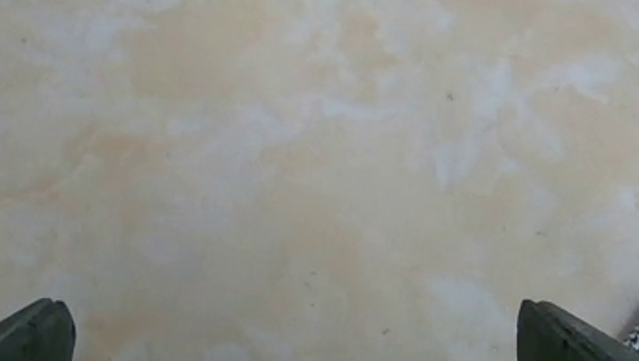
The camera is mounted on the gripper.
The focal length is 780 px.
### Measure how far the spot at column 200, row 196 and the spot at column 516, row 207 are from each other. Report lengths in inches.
3.6 in

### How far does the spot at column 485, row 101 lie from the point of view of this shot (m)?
0.242 m

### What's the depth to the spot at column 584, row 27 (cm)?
25.8 cm

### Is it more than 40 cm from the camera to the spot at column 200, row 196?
no

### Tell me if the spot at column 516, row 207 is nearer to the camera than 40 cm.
yes

